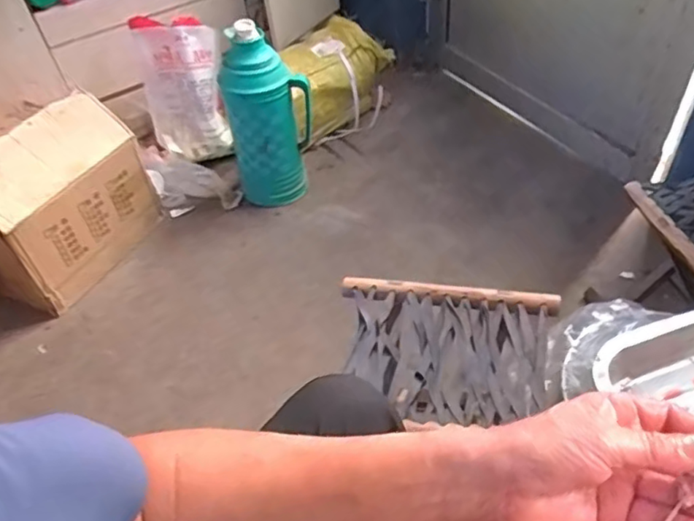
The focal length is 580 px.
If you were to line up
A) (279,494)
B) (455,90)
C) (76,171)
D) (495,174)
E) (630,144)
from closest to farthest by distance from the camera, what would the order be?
1. (279,494)
2. (76,171)
3. (630,144)
4. (495,174)
5. (455,90)

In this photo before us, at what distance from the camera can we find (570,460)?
0.288 meters

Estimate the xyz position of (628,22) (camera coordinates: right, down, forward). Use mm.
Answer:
(577, -483, 1200)

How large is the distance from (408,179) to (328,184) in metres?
0.185

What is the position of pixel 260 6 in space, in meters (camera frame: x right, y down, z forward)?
(-0.197, -0.594, 1.490)

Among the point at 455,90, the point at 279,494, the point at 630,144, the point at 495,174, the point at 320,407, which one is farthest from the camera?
the point at 455,90

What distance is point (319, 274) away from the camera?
1.203 meters

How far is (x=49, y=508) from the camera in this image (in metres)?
0.274

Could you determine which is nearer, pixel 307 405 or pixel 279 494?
pixel 279 494

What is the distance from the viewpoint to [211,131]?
4.656 ft

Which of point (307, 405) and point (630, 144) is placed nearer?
point (307, 405)

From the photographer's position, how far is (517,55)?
57.05 inches

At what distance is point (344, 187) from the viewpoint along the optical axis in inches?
54.34

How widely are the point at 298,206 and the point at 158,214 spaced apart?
0.299 m

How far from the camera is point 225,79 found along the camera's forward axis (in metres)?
1.216

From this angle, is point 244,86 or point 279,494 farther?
point 244,86

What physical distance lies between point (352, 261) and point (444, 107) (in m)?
0.602

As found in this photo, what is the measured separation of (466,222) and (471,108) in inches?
15.96

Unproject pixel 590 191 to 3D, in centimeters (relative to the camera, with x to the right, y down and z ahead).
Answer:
(54.4, -15.3, 128.1)

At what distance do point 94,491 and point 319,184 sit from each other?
1.141m

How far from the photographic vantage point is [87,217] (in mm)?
1145

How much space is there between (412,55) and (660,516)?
5.125ft

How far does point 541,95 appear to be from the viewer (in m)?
1.424
